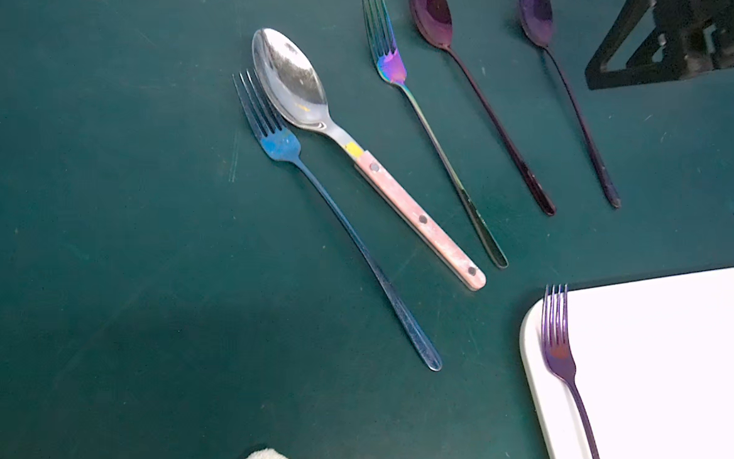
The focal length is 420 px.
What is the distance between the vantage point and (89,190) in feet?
0.787

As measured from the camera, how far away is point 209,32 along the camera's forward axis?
306mm

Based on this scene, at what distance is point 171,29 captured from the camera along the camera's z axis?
29.8 centimetres

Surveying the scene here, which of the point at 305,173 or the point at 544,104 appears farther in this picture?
the point at 544,104

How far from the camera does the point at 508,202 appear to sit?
0.316 m

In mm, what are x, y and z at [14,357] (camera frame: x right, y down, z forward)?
(-167, 57, 197)

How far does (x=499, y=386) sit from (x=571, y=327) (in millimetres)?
71

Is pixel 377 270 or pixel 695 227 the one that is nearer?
pixel 377 270

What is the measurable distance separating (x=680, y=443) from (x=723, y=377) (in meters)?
0.071

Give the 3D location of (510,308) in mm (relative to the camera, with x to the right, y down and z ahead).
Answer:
(97, 51, 280)

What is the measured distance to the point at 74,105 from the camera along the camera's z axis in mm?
258

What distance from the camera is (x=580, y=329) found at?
0.285 meters

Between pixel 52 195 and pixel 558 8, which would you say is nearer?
pixel 52 195

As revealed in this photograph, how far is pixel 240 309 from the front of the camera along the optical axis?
0.766 ft

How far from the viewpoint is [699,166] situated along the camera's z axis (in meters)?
0.396

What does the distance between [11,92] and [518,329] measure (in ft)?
1.081

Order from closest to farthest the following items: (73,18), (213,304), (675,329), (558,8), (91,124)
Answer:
(213,304) < (91,124) < (73,18) < (675,329) < (558,8)

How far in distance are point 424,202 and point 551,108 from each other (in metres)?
0.158

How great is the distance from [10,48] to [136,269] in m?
0.147

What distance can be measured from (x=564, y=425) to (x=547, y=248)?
0.382 ft

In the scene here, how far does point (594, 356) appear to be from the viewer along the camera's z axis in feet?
0.917

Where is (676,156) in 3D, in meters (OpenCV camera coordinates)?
(0.283, -0.060, 0.393)

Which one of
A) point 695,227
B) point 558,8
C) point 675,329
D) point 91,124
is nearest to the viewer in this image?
point 91,124
